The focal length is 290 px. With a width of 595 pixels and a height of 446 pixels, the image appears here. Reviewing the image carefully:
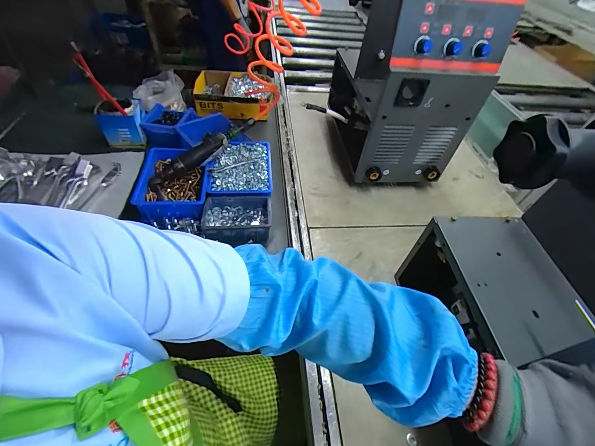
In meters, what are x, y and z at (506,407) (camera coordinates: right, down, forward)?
(0.170, 0.150, 0.233)

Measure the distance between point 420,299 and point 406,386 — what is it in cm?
9.1

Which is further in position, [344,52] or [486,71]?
[344,52]

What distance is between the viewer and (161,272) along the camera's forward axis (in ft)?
0.736

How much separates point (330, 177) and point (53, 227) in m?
0.701

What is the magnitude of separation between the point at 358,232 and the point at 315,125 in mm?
462

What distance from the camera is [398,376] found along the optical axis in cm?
24.3

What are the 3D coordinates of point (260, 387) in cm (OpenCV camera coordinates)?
(-7.6, 33.4, 58.0)

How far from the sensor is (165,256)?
229mm

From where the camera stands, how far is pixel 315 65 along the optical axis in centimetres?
150.8

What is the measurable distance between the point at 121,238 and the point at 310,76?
1.353 meters

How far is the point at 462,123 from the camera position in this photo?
26.12 inches

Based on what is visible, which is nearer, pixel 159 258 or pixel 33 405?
pixel 33 405

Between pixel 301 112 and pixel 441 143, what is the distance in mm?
528

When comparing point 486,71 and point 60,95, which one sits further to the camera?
point 60,95

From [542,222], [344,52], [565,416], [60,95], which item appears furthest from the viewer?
[60,95]

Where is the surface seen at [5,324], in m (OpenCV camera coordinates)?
(-0.156, 0.054, 0.152)

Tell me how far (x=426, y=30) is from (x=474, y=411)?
595 mm

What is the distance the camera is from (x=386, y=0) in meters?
0.603

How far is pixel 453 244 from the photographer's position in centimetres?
44.4

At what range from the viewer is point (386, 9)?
600mm

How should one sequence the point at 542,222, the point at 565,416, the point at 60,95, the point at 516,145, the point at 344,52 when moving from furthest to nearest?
the point at 60,95 > the point at 344,52 > the point at 542,222 > the point at 516,145 > the point at 565,416

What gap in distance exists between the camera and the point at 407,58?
547 millimetres
